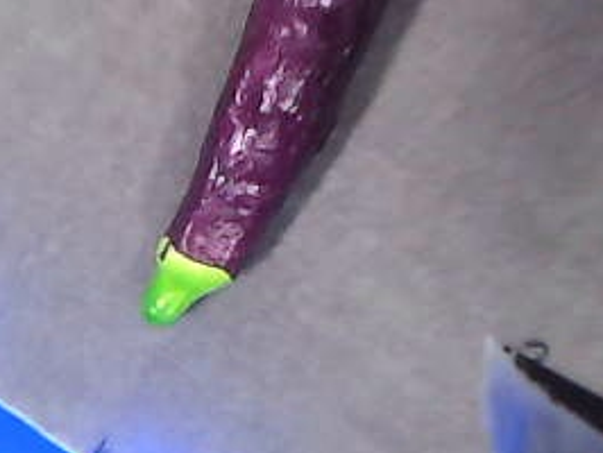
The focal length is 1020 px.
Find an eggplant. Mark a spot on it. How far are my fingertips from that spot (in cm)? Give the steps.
Where the fingertips would meet: pixel (155, 373), depth ≈ 13.4 cm
Eggplant: pixel (298, 55), depth ≈ 28.3 cm
Ahead = object depth − fingertip depth = 28.3 − 13.4 = 14.9 cm
Right of the fingertips ≈ 3.9 cm
Down from the fingertips ≈ -5.9 cm
Straight-line distance = √(ahead² + right² + down²) = √(14.9² + 3.9² + (-5.9)²) = 16.5 cm
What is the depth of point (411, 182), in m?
0.31
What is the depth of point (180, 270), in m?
0.30
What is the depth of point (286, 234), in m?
0.32
